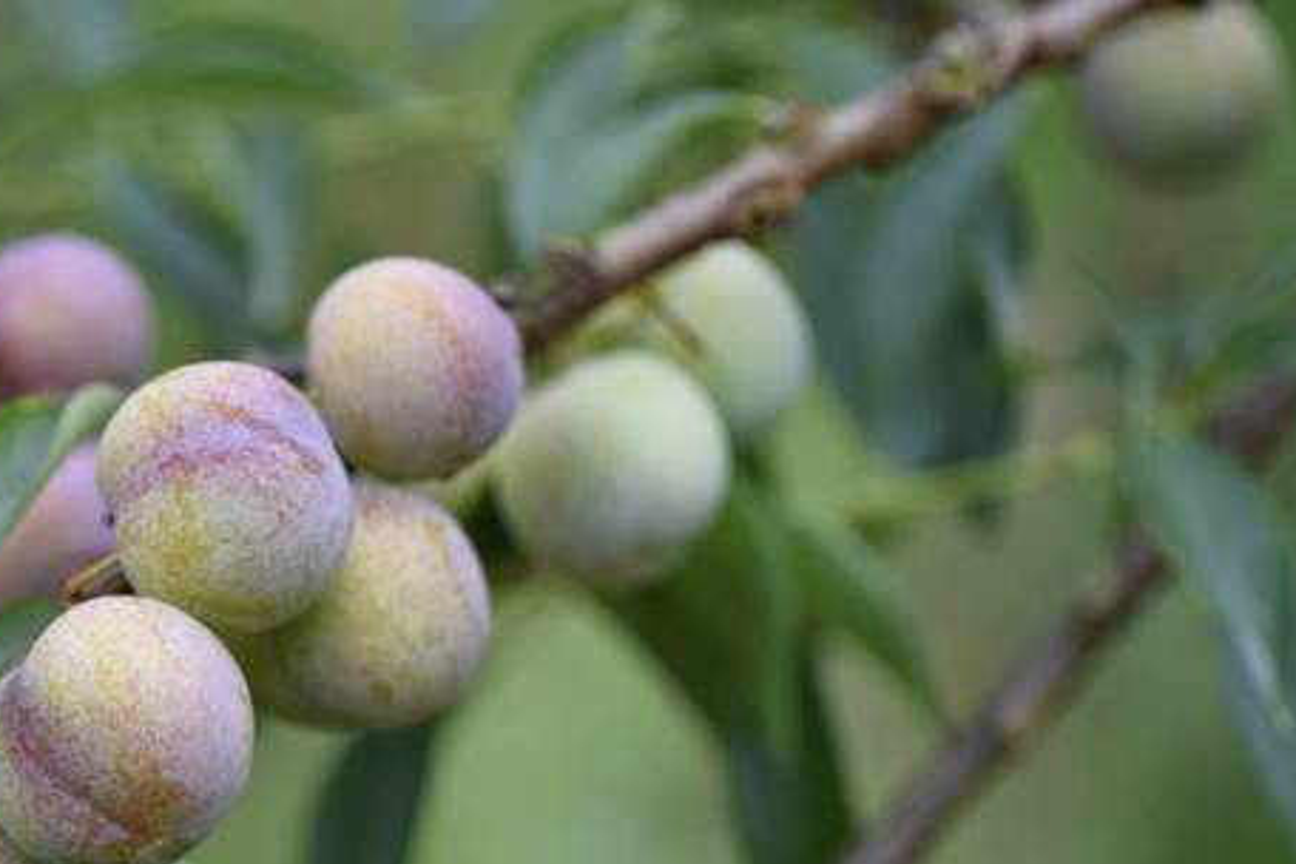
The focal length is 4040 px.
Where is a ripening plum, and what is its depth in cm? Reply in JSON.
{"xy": [117, 740], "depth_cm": 52.6}
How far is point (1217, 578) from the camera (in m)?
0.67
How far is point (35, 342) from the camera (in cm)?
68.6
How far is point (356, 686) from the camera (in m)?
0.59
